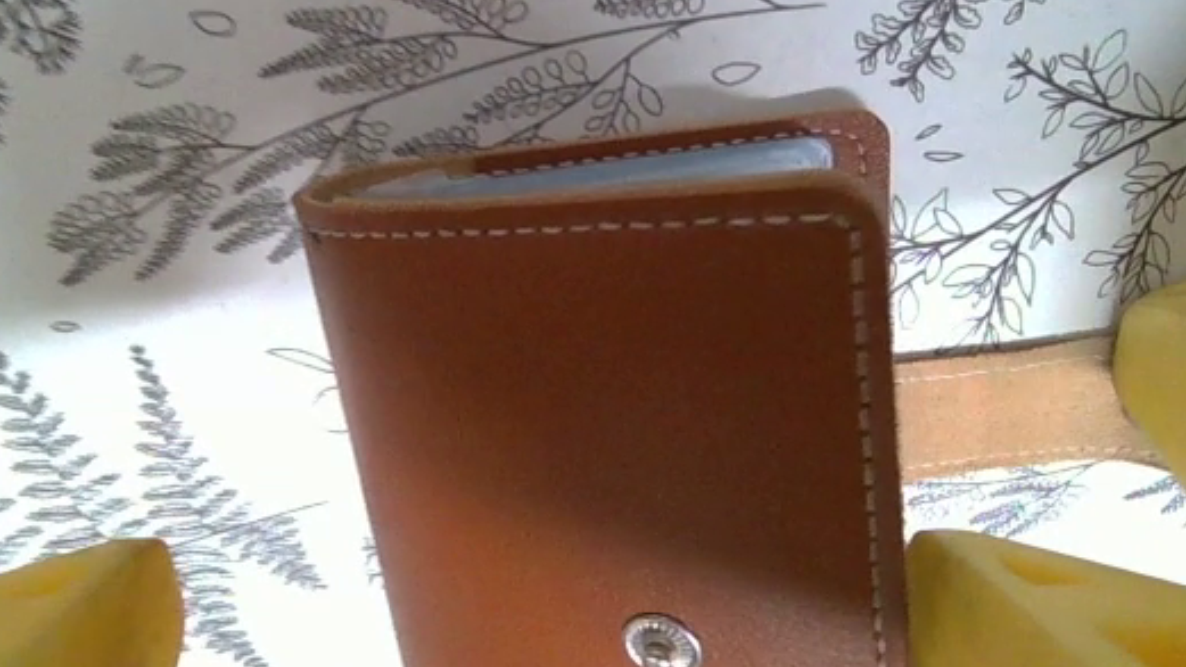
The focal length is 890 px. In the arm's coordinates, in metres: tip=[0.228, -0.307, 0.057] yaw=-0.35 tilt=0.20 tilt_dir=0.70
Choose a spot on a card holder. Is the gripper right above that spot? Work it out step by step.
Card holder: pixel (604, 388)
Where the gripper would land: (537, 574)
Error right in the picture ≈ 0.006 m
Error up in the picture ≈ 0.022 m
Picture right, in the arm's axes = (cos(yaw), sin(yaw)) = (cos(-0.35), sin(-0.35)) = (0.939, -0.343)
Picture up, in the arm's axes = (-sin(yaw), cos(yaw)) = (0.343, 0.939)
Move = error right × picture right + error up × picture up = 0.006 × (0.939, -0.343) + 0.022 × (0.343, 0.939) = (0.013, 0.019) m
Goal = tip + move = (0.228, -0.307) + (0.013, 0.019) = (0.241, -0.288) m
Distance to move = √(0.013² + 0.019²) = 0.023 m
Lined up (within 0.02 m)? 0.023 ≥ 0.02, so no
